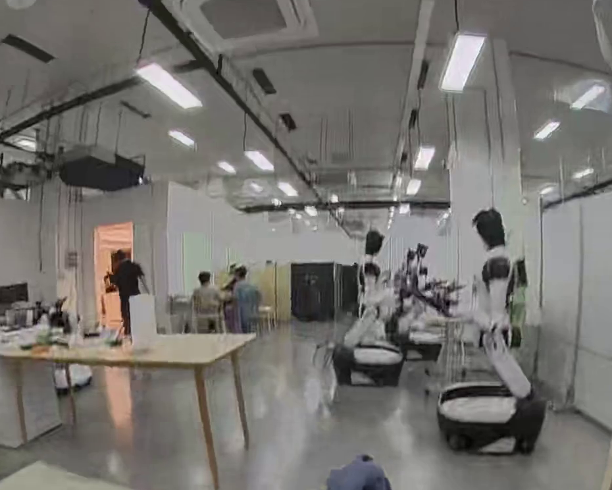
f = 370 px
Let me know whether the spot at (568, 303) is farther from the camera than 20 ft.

No.

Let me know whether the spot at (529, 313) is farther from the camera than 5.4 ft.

Yes.

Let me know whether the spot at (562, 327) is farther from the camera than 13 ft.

No.

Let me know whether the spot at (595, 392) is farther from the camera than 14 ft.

No.

